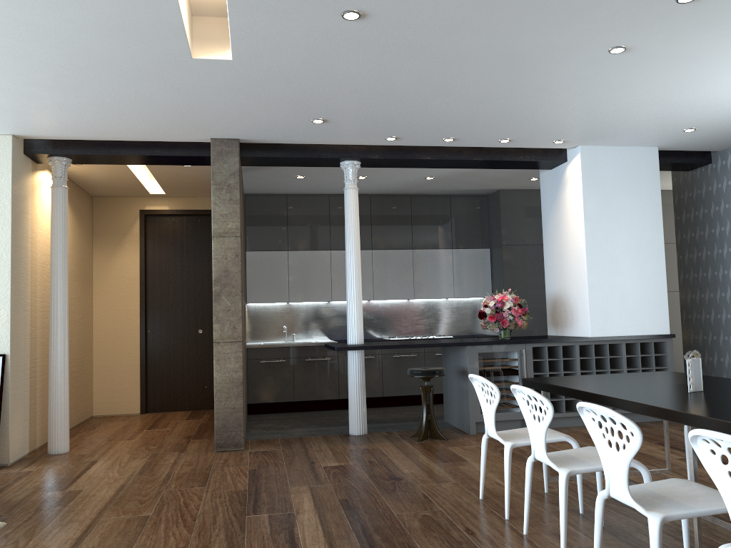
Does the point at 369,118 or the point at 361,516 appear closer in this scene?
the point at 361,516

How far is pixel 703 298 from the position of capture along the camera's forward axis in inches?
299

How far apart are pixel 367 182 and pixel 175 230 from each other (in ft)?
9.29

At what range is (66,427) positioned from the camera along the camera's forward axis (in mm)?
6150

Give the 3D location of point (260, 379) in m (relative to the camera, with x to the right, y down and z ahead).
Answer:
(-1.37, 1.37, 8.27)

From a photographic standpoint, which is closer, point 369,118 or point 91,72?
point 91,72

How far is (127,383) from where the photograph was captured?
8604 millimetres

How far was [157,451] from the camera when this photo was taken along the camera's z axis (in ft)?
19.9

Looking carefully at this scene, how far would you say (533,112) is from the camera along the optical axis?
18.5ft

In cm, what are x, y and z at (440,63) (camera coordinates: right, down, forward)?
(53, -150, 449)

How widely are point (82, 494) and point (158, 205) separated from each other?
5045 millimetres

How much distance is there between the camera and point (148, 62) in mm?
4326

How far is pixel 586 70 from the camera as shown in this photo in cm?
472

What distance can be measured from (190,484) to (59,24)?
3260mm

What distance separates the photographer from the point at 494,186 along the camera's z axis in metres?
8.88

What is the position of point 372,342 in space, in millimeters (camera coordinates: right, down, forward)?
(83, 759, 6978)

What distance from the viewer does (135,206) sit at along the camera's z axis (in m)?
8.79

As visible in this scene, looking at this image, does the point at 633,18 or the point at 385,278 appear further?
the point at 385,278

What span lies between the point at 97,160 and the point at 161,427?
3.16 m

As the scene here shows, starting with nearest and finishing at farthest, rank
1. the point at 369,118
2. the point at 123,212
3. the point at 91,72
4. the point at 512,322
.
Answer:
the point at 91,72, the point at 369,118, the point at 512,322, the point at 123,212

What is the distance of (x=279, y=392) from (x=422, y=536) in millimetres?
5036

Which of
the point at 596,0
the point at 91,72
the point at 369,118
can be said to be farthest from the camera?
the point at 369,118

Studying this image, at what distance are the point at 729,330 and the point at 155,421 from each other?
22.7 feet
